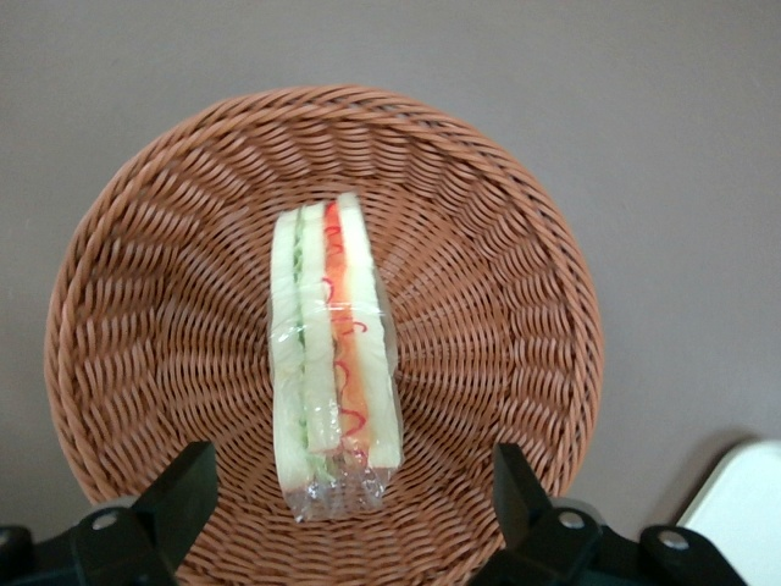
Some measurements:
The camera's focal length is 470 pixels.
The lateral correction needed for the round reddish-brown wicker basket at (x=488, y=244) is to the right.
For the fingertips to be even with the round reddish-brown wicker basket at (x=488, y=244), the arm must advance 12.7 cm.
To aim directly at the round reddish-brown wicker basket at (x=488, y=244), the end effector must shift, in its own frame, up.
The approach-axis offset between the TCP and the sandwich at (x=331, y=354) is 4.0 cm.
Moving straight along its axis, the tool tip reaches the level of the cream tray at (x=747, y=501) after 14.5 cm.
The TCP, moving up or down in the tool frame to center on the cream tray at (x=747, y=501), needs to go 11.3 cm down.
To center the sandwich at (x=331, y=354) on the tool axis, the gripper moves 1.4 cm left and 2.3 cm up.
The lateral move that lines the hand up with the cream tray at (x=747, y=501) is 25.8 cm right.
